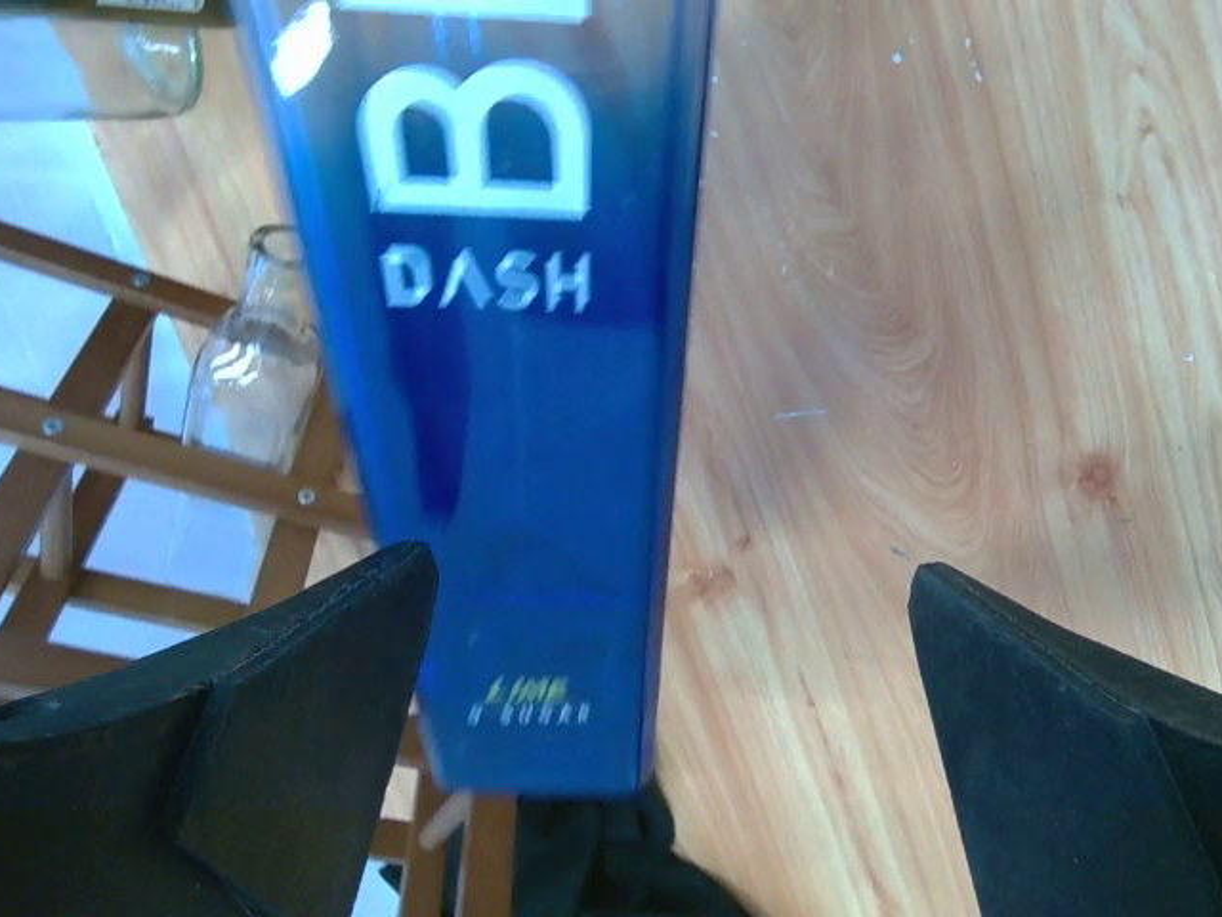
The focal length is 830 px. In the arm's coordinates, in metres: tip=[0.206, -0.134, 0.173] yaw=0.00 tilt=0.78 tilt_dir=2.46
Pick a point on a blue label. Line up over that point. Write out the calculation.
Blue label: pixel (489, 128)
Going straight down, the gripper lands at: (984, 369)
Offset right in the image ≈ -0.017 m
Offset up in the image ≈ 0.074 m
Image right, in the arm's axes = (cos(yaw), sin(yaw)) = (cos(0.00), sin(0.00)) = (1.000, 0.000)
Image up, in the arm's axes = (-sin(yaw), cos(yaw)) = (0.000, 1.000)
Move = offset right × image right + offset up × image up = -0.017 × (1.000, 0.000) + 0.074 × (0.000, 1.000) = (-0.017, 0.074) m
Target = tip + move = (0.206, -0.134) + (-0.017, 0.074) = (0.189, -0.060) m
Length of the move = √((-0.017)² + 0.074²) = 0.076 m
Lined up before the move (within 0.02 m)? 0.076 ≥ 0.02, so no
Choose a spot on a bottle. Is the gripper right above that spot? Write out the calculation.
Bottle: pixel (252, 383)
Going straight down, the gripper lands at: (984, 369)
Offset right in the image ≈ -0.313 m
Offset up in the image ≈ -0.048 m
Image right, in the arm's axes = (cos(yaw), sin(yaw)) = (cos(0.00), sin(0.00)) = (1.000, 0.000)
Image up, in the arm's axes = (-sin(yaw), cos(yaw)) = (0.000, 1.000)
Move = offset right × image right + offset up × image up = -0.313 × (1.000, 0.000) + (-0.048) × (0.000, 1.000) = (-0.313, -0.048) m
Target = tip + move = (0.206, -0.134) + (-0.313, -0.048) = (-0.107, -0.182) m
Length of the move = √((-0.313)² + (-0.048)²) = 0.317 m
Lined up (within 0.02 m)? 0.317 ≥ 0.02, so no
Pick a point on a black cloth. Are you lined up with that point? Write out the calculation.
Black cloth: pixel (602, 868)
Going straight down, the gripper lands at: (984, 369)
Offset right in the image ≈ -0.151 m
Offset up in the image ≈ -0.311 m
Image right, in the arm's axes = (cos(yaw), sin(yaw)) = (cos(0.00), sin(0.00)) = (1.000, 0.000)
Image up, in the arm's axes = (-sin(yaw), cos(yaw)) = (0.000, 1.000)
Move = offset right × image right + offset up × image up = -0.151 × (1.000, 0.000) + (-0.311) × (0.000, 1.000) = (-0.151, -0.311) m
Target = tip + move = (0.206, -0.134) + (-0.151, -0.311) = (0.055, -0.445) m
Length of the move = √((-0.151)² + (-0.311)²) = 0.346 m
Lined up (within 0.02 m)? 0.346 ≥ 0.02, so no
